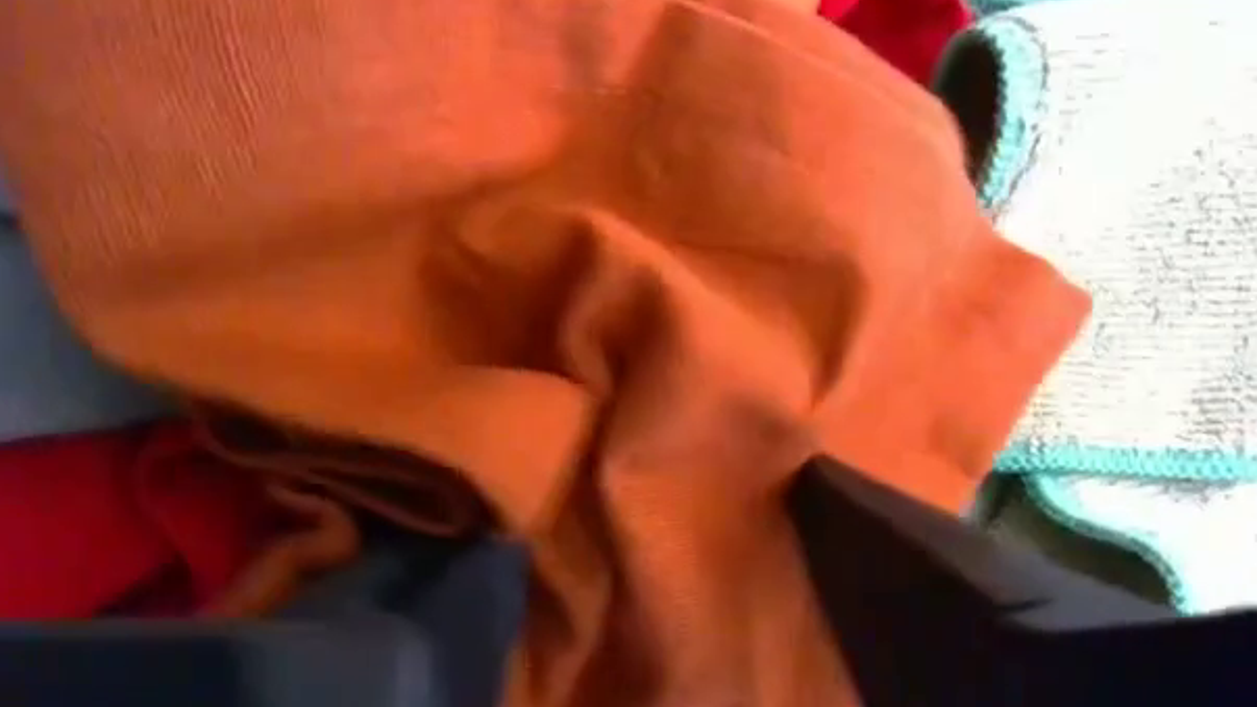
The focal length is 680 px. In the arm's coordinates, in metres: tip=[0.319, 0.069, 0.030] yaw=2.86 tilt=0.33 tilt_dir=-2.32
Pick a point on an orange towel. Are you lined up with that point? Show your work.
Orange towel: pixel (613, 297)
Going straight down, the gripper lands at: (662, 476)
Gap right in the picture ≈ -0.011 m
Gap up in the picture ≈ 0.028 m
Picture right, in the arm's axes = (cos(yaw), sin(yaw)) = (cos(2.86), sin(2.86)) = (-0.961, 0.278)
Picture up, in the arm's axes = (-sin(yaw), cos(yaw)) = (-0.278, -0.961)
Move = gap right * picture right + gap up * picture up = -0.011 * (-0.961, 0.278) + 0.028 * (-0.278, -0.961) = (0.003, -0.030) m
Goal = tip + move = (0.319, 0.069) + (0.003, -0.030) = (0.322, 0.039) m
Distance to move = sqrt(0.003^2 + (-0.030)^2) = 0.030 m
Lined up (within 0.02 m)? 0.030 >= 0.02, so no
